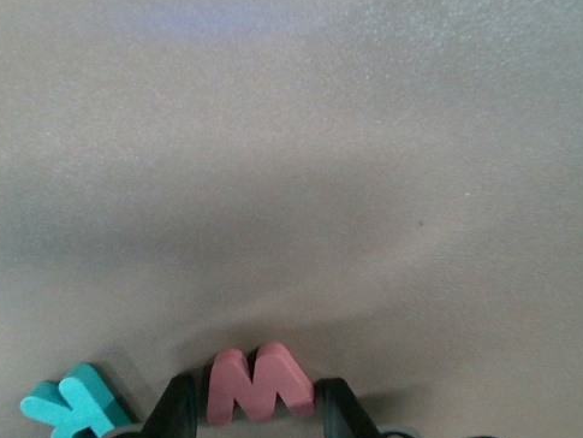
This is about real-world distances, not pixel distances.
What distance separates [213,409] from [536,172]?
12.0 cm

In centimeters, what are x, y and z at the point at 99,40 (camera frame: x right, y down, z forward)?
(-5.3, -4.9, 12.8)

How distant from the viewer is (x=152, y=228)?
0.141 meters

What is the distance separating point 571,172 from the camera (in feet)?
0.423

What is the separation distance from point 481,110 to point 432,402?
93mm

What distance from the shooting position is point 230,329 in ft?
0.484

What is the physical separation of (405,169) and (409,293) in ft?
0.124

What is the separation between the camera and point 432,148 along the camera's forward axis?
130 mm

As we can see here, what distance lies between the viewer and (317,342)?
5.78 inches

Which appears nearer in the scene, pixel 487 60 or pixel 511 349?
pixel 487 60

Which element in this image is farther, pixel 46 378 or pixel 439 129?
pixel 46 378

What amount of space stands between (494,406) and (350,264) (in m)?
0.068

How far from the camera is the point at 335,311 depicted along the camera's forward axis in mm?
144

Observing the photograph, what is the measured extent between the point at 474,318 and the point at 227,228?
0.262ft

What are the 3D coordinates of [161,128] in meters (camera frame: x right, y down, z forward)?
(-0.037, -0.026, 0.133)

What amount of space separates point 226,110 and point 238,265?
46mm

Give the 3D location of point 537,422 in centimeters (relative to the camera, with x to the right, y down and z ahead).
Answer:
(8.0, 6.6, 14.9)

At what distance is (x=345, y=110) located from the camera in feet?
0.422

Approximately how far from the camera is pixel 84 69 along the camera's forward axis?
0.130 metres

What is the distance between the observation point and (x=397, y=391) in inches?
5.89

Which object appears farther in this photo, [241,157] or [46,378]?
[46,378]
